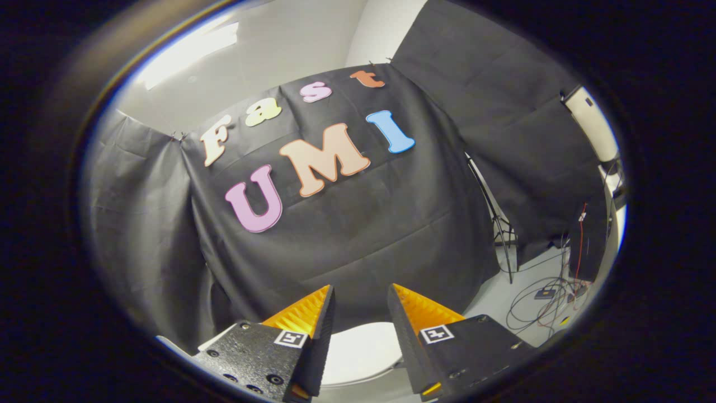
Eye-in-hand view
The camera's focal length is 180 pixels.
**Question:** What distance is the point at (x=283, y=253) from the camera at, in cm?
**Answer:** 65.9

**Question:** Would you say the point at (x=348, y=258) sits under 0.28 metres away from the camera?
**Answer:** No

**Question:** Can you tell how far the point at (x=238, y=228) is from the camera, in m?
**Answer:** 0.696

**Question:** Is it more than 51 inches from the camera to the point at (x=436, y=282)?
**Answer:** No

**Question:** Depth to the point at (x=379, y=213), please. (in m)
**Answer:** 0.756

